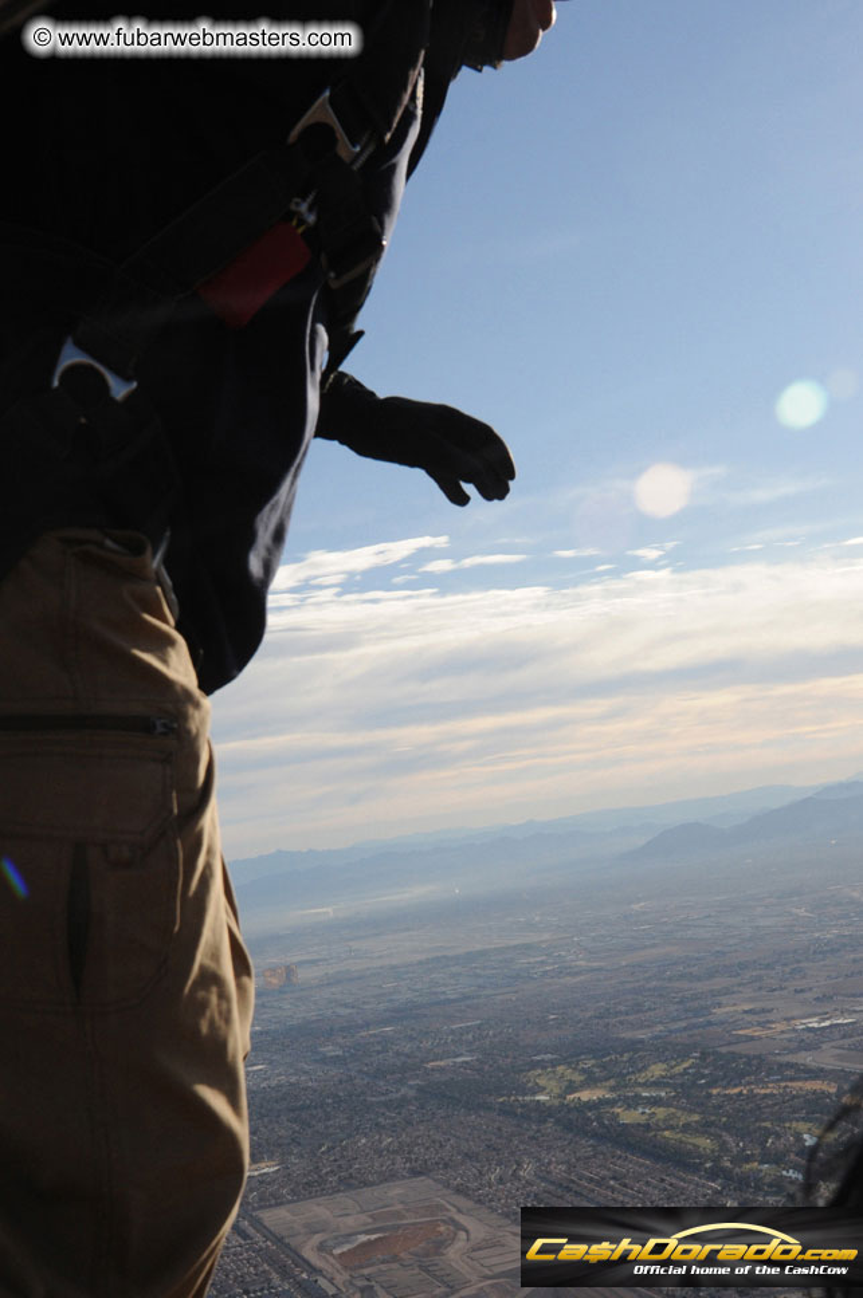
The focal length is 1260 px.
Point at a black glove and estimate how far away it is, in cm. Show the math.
Position in the image: (418, 439)
Opposite edges: (321, 400), (514, 476)
Apparent size = √((514 − 321)² + (476 − 400)²) = 207 px
Actual size ≈ 23.4 cm
Depth = focal length × actual size / apparent size = 1260 × 23.4 / 207 = 142.4 cm
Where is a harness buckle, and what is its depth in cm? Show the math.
Position in the image: (86, 358)
Opposite edges: (59, 354), (133, 390)
Apparent size = √((133 − 59)² + (390 − 354)²) = 82 px
Actual size ≈ 6.1 cm
Depth = focal length × actual size / apparent size = 1260 × 6.1 / 82 = 93.7 cm
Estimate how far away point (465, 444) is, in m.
1.414
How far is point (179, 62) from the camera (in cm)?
100.9
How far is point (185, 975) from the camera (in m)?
0.861
